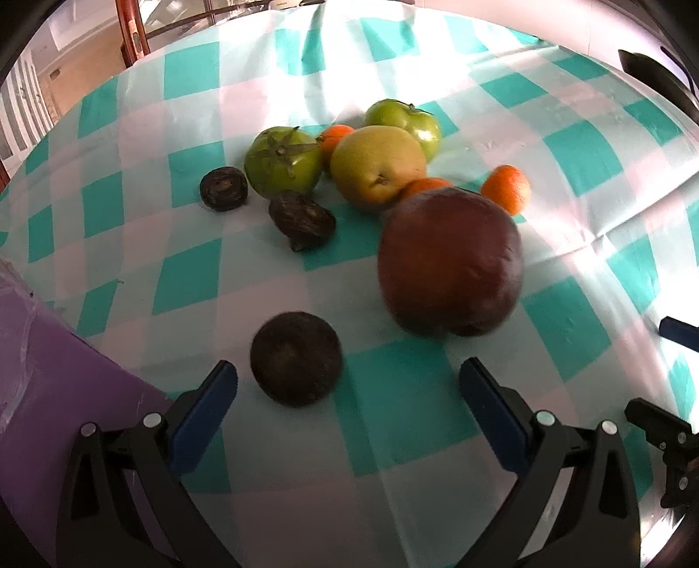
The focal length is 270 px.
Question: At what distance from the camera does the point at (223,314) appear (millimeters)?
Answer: 147

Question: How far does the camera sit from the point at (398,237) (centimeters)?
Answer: 9.8

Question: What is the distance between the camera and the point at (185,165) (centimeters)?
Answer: 20.0

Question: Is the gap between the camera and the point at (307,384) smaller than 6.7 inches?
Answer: yes

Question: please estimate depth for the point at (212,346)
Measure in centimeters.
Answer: 13.5

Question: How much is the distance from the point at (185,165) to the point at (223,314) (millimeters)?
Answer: 162

